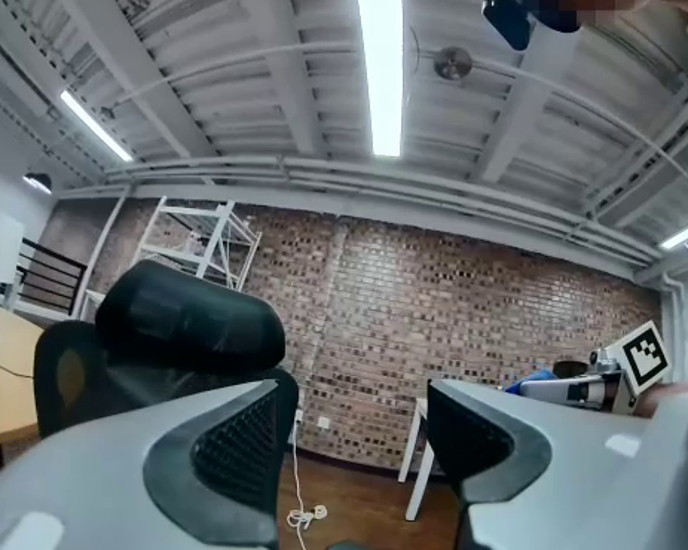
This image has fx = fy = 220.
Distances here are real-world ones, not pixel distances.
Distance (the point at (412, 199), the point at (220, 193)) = 230 centimeters
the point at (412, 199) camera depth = 199 centimeters
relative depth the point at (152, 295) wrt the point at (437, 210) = -188 centimeters
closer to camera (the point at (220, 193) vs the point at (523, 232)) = the point at (523, 232)
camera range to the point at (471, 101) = 129 centimeters
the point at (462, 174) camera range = 201 centimeters
